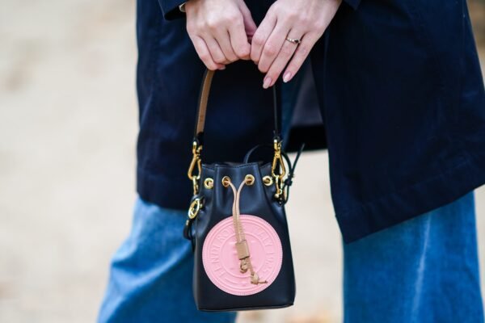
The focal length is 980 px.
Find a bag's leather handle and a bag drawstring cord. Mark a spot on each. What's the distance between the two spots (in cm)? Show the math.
Bag's leather handle: at (205, 100), depth ≈ 116.9 cm
Bag drawstring cord: at (240, 230), depth ≈ 113.3 cm
Difference in the image plane ≈ 15.9 cm
Depth difference = 116.9 − 113.3 = 3.6 cm
Straight-line distance = √(difference in the image plane² + depth difference²) = √(15.9² + 3.6²) = 16.3 cm
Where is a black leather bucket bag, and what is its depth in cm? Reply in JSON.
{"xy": [240, 226], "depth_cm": 113.3}
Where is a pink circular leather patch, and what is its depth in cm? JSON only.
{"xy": [228, 255], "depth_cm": 114.9}
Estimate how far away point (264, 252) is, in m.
1.148
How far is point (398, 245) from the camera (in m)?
1.230
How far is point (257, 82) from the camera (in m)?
1.207
